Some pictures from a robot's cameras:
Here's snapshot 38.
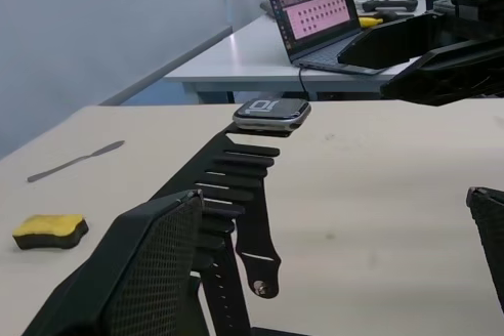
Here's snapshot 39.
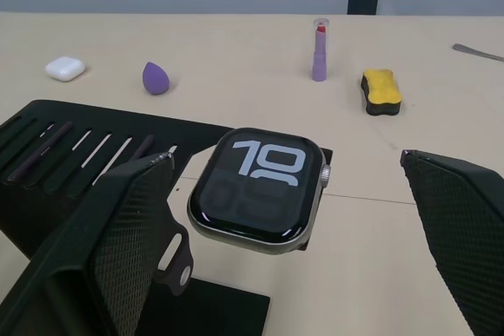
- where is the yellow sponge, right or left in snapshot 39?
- right
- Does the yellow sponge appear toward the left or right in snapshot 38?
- left
